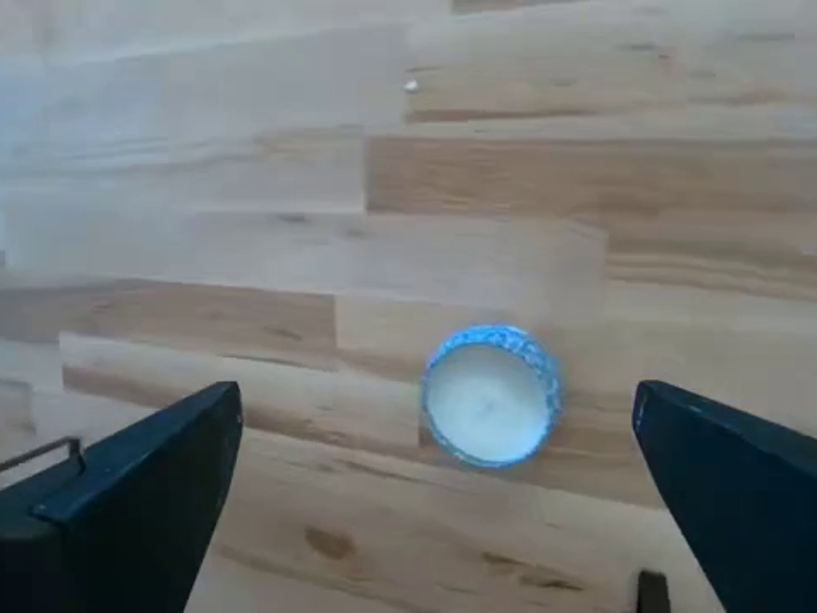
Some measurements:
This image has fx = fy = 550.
(1) What's the approach distance from the fingertips to the small blue-and-white candle cup? Give it in millimetres.
Solution: about 123 millimeters
(2) sideways move needed to align with the small blue-and-white candle cup? Give it in millimetres.
Solution: 32 millimeters to the right
